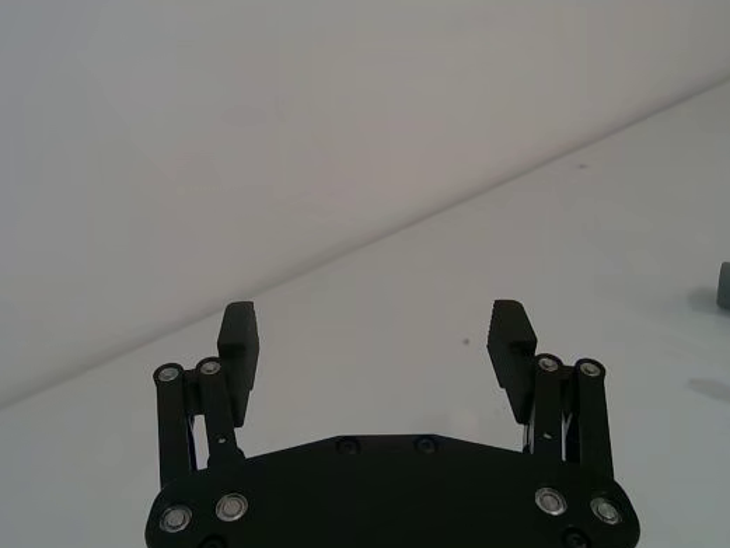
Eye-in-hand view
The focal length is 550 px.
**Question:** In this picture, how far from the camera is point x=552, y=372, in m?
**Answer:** The depth is 0.149 meters.

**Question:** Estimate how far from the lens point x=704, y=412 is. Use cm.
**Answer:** Looks like 29.3 centimeters.

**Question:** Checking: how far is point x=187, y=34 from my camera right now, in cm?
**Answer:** It's about 36.3 centimeters away.

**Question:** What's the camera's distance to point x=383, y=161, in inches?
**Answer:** I'd say 19.4 inches.

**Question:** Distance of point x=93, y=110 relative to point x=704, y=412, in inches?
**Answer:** My estimate is 16.1 inches.

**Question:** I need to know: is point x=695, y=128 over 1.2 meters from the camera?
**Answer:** nope

